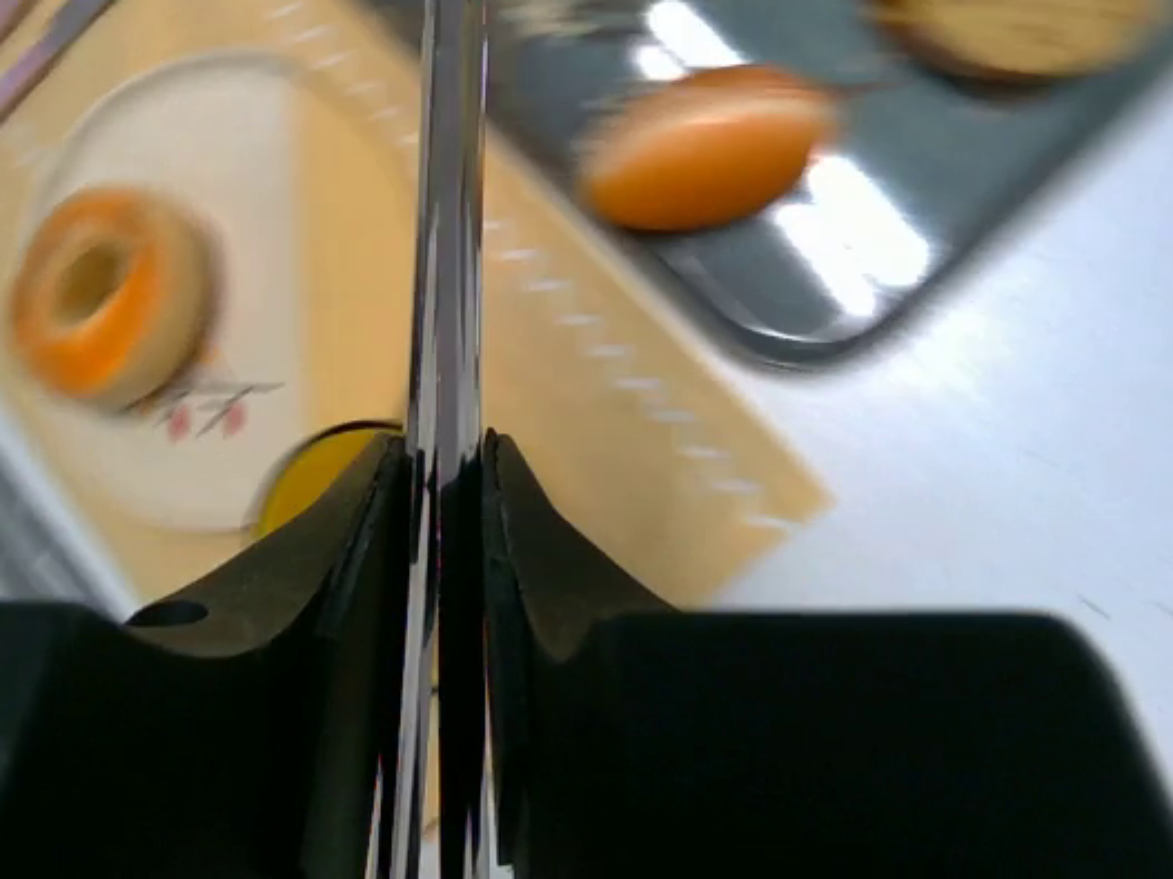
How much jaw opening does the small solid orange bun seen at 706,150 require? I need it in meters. 0.050 meters
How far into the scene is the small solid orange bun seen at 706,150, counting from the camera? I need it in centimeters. 27.7 centimeters
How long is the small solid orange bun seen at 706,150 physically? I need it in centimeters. 8.4 centimeters
